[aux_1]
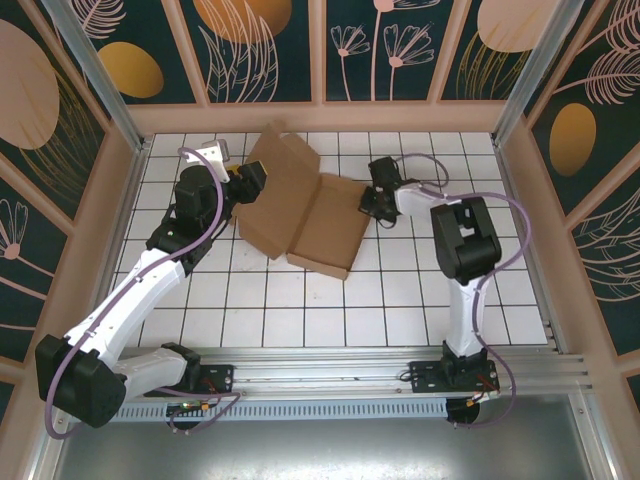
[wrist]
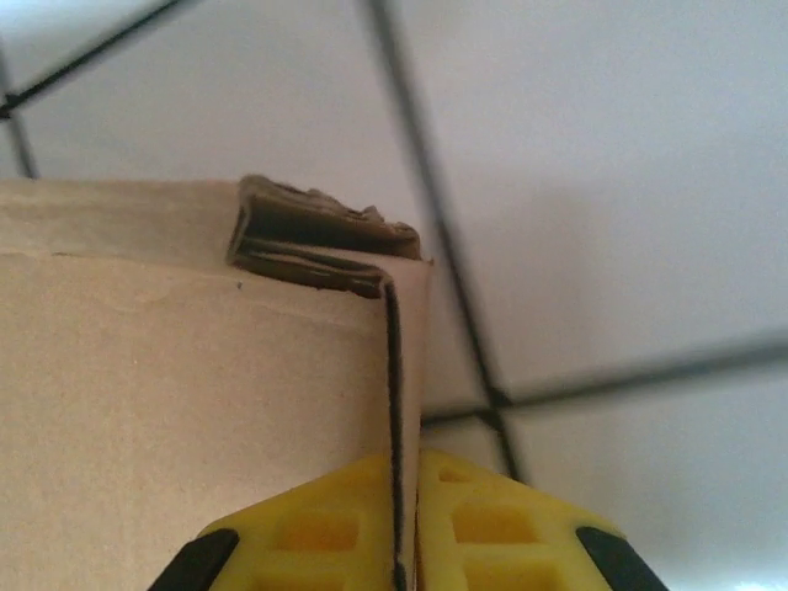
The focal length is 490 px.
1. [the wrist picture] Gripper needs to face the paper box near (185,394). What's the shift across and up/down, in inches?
Left: 2.0 in and up: 0.2 in
